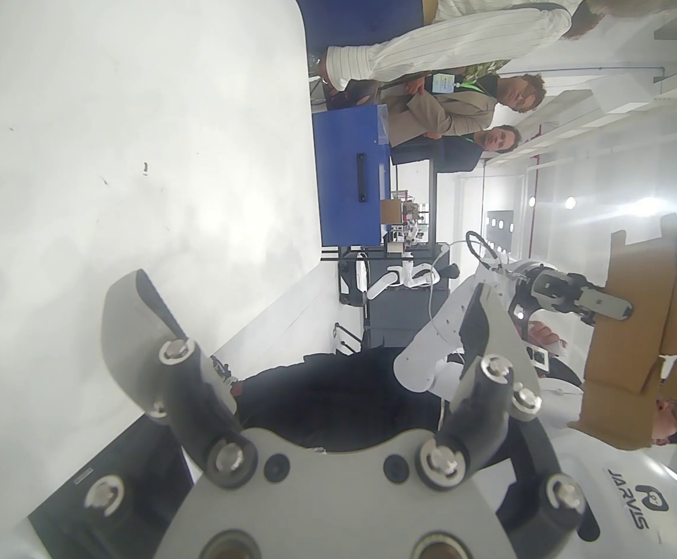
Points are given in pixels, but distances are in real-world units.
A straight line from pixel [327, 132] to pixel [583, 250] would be 646 cm long.
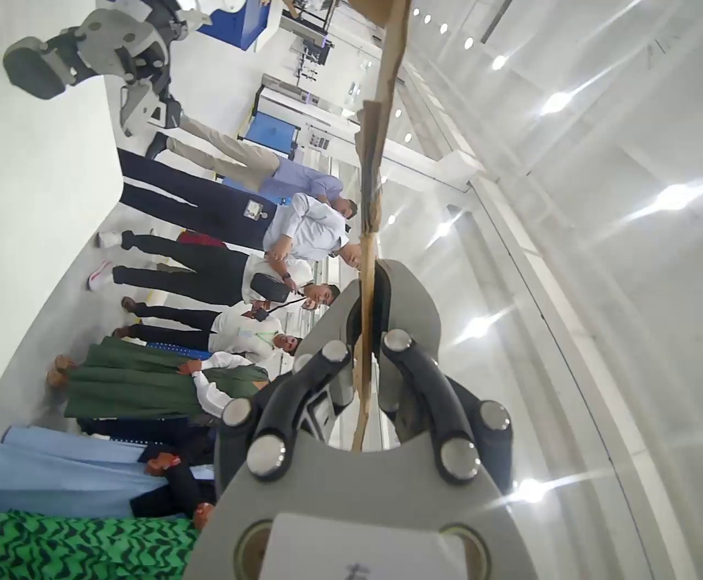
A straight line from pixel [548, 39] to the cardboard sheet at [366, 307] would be 503 cm long.
